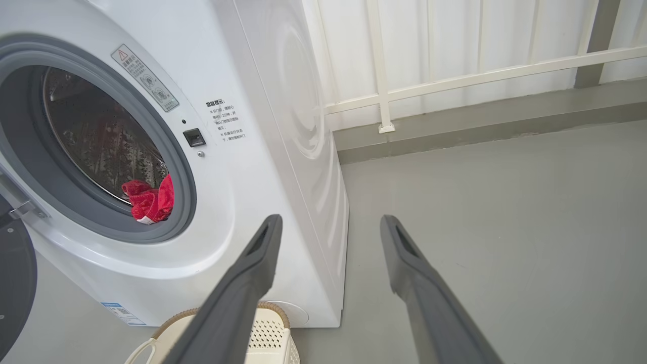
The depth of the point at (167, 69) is 25.2 cm.
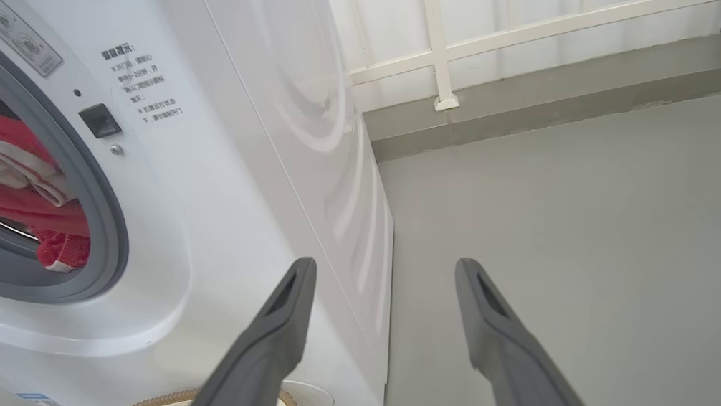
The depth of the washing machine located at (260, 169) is 26.2 cm.
